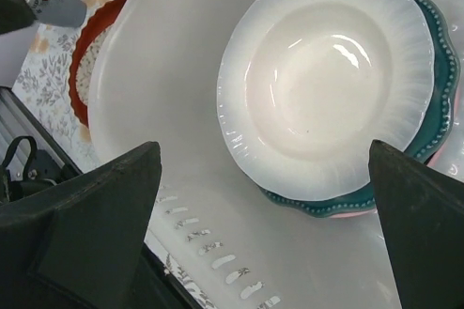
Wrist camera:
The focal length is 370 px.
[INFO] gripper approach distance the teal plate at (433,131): 0.06 meters
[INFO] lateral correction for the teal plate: Right
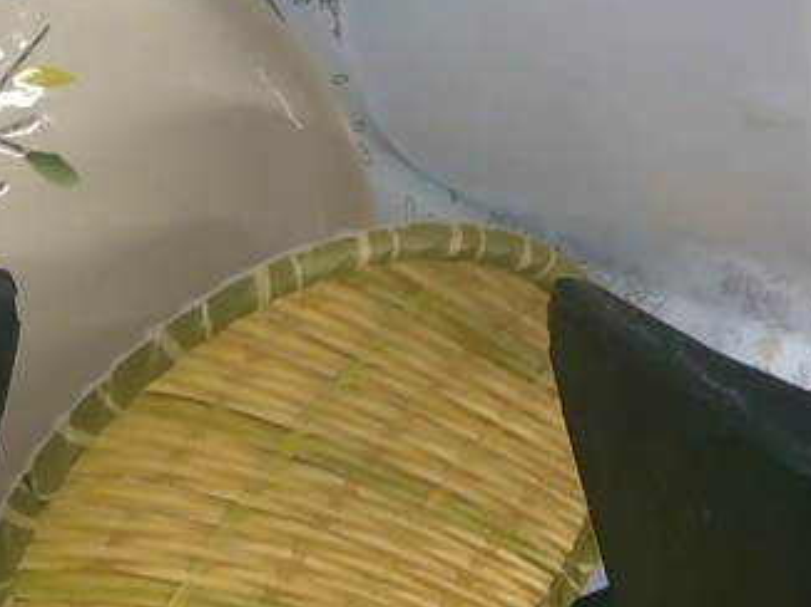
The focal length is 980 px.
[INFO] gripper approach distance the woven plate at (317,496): 0.01 meters
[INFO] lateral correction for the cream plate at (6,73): Left
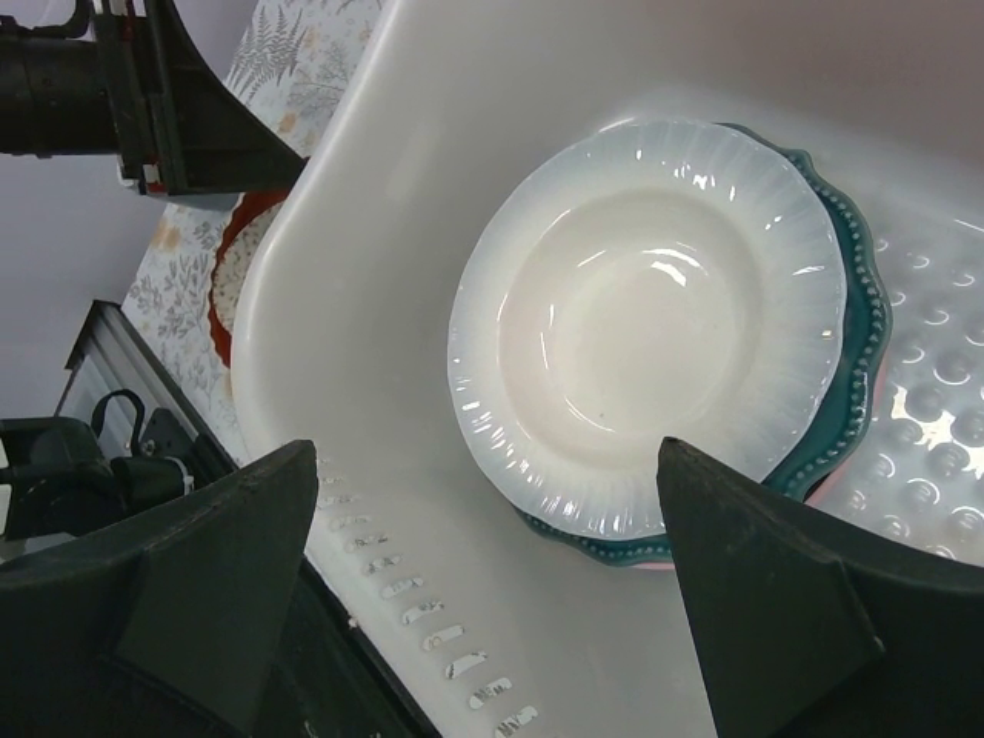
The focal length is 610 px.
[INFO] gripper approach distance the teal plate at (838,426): 0.05 meters
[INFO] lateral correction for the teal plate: Right
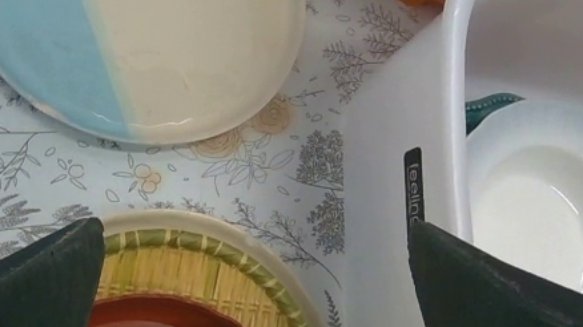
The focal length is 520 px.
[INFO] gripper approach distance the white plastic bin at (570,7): 0.19 meters
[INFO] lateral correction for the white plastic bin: Right
